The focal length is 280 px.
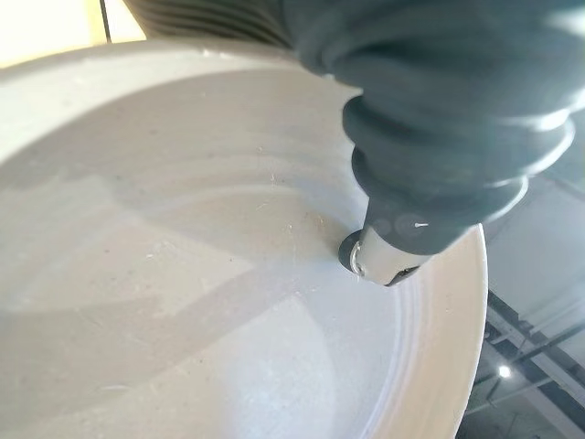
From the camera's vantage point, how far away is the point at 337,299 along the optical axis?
5.42 inches

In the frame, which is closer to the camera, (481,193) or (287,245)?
(481,193)

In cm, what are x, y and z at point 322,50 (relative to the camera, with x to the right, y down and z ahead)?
(0.6, -4.4, 6.8)

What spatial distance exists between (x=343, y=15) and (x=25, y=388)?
0.142 m

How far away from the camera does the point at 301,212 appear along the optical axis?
4.74 inches

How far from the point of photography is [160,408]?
112mm

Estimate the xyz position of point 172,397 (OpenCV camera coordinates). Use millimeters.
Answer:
(-50, 64, 114)

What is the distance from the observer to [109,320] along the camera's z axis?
0.351 feet

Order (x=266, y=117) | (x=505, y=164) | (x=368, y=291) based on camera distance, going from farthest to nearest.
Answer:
(x=368, y=291), (x=266, y=117), (x=505, y=164)

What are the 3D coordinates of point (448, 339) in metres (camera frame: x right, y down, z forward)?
(0.084, 0.059, 0.162)

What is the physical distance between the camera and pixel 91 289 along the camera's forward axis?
10.3cm

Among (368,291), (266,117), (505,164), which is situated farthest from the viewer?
(368,291)

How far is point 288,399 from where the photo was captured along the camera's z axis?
13.2cm

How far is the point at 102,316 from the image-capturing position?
0.106m

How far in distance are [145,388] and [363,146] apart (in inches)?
4.66

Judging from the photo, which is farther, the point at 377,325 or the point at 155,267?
the point at 377,325

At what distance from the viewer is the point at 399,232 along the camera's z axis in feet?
0.314

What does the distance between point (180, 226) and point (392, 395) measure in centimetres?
14.4

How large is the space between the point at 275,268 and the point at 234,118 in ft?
0.199

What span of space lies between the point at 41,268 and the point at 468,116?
0.426ft

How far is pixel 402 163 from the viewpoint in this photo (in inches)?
3.07

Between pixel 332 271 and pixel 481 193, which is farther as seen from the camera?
pixel 332 271

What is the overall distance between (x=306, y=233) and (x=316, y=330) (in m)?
0.049
